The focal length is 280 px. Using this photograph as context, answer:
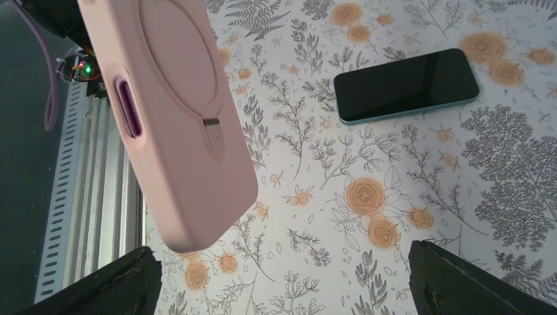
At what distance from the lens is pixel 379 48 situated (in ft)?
1.16

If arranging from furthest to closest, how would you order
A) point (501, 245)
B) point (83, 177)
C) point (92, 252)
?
point (83, 177), point (92, 252), point (501, 245)

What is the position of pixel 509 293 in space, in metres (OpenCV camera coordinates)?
(0.045, 0.026, 0.054)

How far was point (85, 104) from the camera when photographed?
1.498ft

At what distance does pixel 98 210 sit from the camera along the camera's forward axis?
37.4 centimetres

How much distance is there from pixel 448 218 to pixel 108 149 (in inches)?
17.40

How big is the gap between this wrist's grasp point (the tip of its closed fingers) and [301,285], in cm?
20.5

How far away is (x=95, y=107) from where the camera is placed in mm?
445

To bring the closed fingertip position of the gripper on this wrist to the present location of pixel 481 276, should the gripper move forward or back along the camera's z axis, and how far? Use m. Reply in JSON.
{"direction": "back", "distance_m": 0.034}

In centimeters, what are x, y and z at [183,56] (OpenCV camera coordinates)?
(-3.8, -4.1, 11.1)

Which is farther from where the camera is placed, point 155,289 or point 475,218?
point 475,218

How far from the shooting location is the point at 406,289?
253 millimetres

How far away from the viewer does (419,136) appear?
0.30 meters

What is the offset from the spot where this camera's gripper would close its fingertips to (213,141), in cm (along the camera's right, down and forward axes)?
(-2.9, -4.2, 2.1)

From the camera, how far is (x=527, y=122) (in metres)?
0.28

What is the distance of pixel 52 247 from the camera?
370mm

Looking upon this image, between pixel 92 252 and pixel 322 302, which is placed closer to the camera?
pixel 322 302

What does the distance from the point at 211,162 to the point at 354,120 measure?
240 millimetres

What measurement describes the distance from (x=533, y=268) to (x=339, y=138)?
20.6 cm

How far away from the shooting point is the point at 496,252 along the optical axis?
24.6cm

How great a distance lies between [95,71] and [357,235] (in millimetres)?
479

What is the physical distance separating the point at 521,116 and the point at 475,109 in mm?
40

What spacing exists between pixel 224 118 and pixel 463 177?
0.25 m

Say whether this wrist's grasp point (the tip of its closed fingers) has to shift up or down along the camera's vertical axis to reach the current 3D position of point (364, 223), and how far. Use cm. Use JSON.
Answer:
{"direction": "down", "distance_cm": 3.0}

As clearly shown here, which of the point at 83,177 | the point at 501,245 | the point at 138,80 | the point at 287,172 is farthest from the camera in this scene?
the point at 83,177

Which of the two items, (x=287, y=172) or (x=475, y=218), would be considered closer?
(x=475, y=218)

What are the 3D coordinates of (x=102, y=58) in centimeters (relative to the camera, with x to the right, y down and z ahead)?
(-5.3, -3.1, 8.4)
